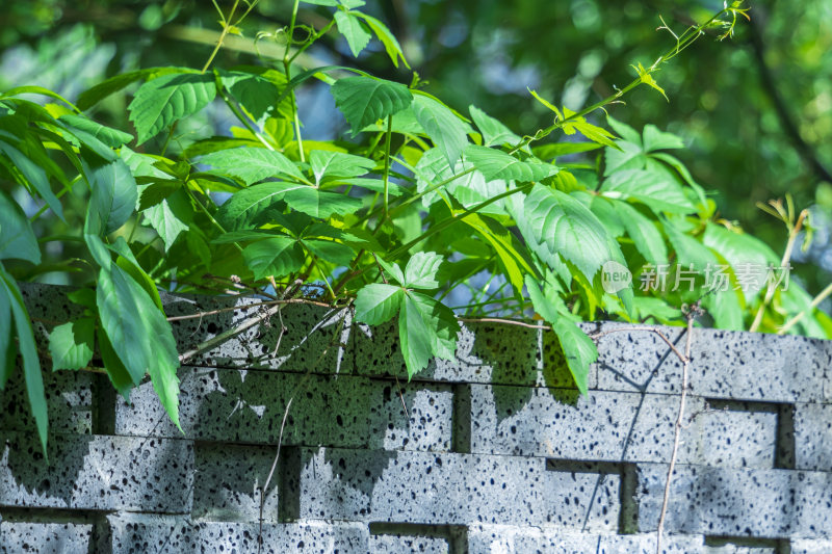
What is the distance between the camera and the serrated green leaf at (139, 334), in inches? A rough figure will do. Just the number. 30
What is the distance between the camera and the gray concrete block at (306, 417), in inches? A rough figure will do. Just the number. 35
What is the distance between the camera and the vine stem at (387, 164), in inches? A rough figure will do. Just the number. 34
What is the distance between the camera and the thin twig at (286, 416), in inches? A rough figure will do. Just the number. 35
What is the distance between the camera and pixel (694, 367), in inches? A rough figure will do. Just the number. 39
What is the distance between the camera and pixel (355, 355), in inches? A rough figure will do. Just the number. 36
